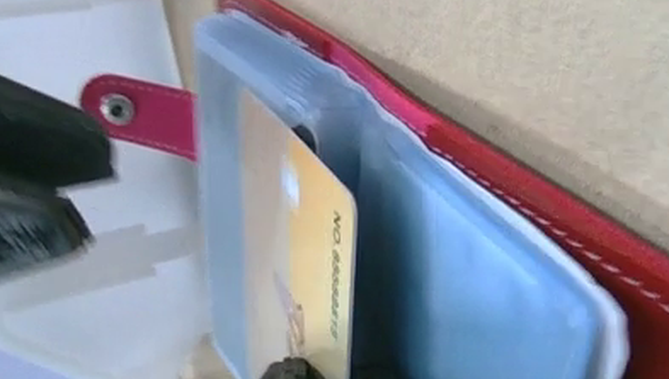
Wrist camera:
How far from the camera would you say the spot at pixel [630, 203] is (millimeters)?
The picture puts the spot at pixel [630, 203] at a depth of 90 mm.
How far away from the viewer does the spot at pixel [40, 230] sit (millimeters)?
The camera is separated from the spot at pixel [40, 230] by 150 mm.
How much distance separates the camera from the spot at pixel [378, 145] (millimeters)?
The range from the camera to the spot at pixel [378, 145] is 125 mm.
